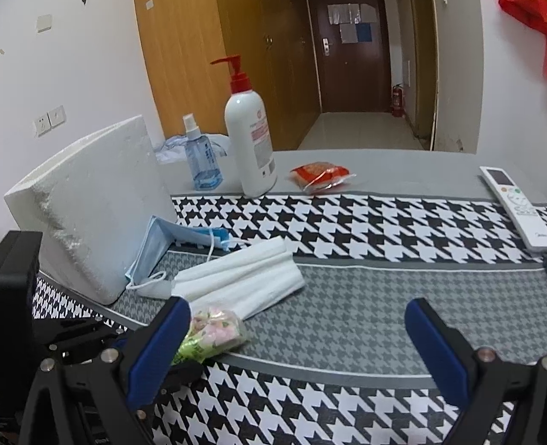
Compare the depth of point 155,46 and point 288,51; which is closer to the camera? Point 155,46
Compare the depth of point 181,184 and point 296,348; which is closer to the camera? Point 296,348
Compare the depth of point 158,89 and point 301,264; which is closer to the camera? Point 301,264
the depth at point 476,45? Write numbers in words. Seventy-one centimetres
